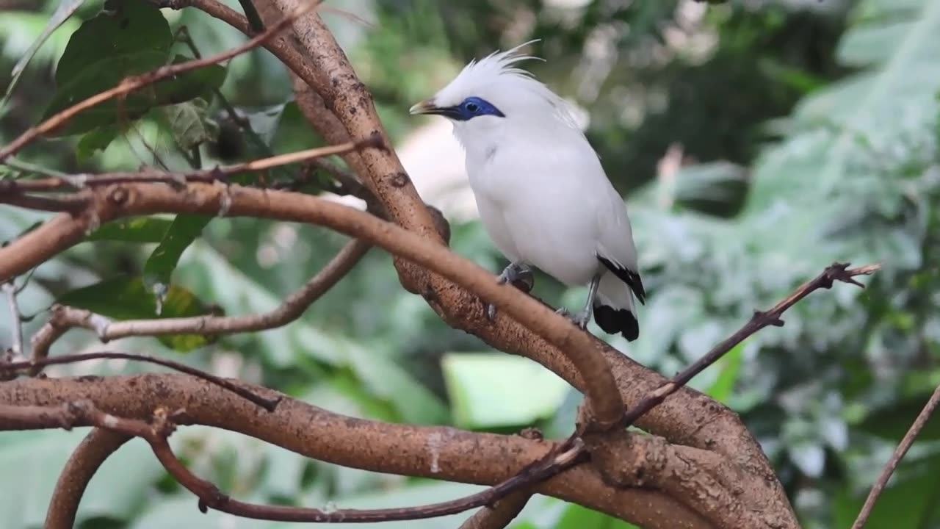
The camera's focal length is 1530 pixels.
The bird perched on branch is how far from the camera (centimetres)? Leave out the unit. 92.5
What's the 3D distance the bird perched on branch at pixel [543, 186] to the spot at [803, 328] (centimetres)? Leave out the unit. 47.1
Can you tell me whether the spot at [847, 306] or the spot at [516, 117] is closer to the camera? spot at [516, 117]
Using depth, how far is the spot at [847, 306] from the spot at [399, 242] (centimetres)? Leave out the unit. 75.5
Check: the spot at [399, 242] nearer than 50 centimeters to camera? No
